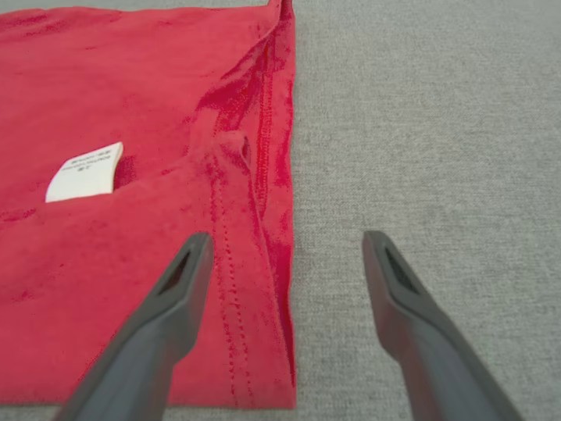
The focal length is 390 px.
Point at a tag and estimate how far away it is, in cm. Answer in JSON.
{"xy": [83, 179], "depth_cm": 15.5}
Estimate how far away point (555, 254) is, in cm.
14.5
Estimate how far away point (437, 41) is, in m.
0.24
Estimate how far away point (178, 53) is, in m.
0.23
